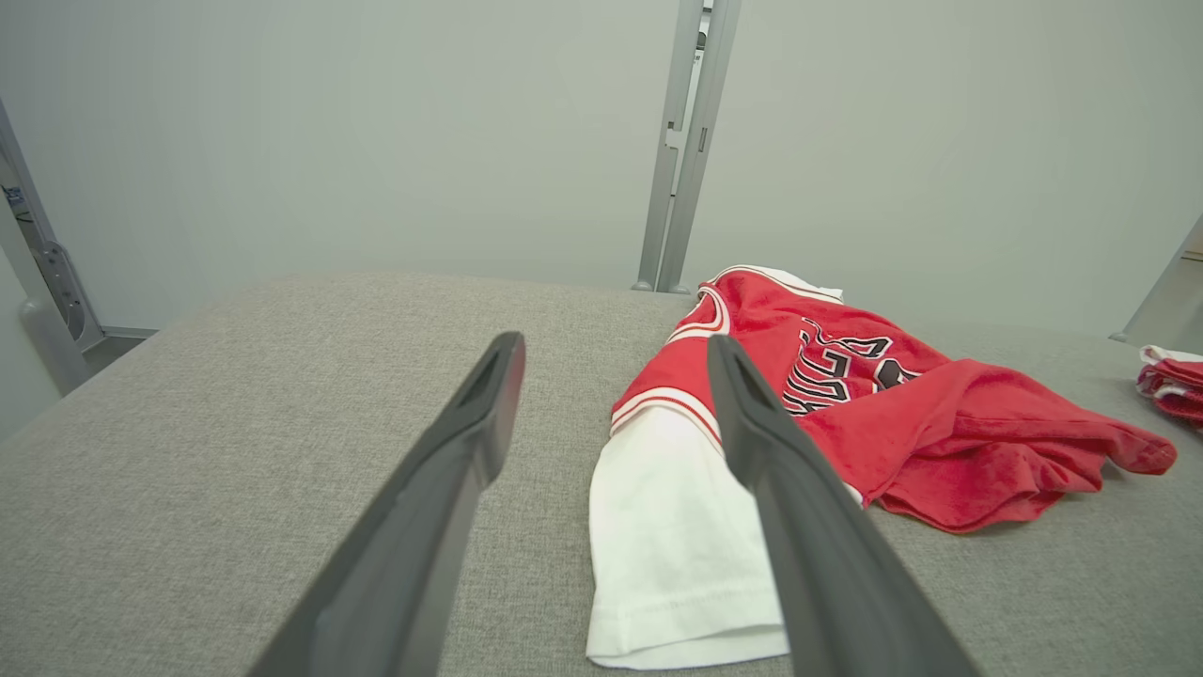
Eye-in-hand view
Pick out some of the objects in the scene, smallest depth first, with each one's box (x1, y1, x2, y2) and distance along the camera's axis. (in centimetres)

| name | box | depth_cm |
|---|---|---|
| red and white jersey | [586, 266, 1176, 669] | 20.5 |
| folded red cloth | [613, 266, 1177, 532] | 27.2 |

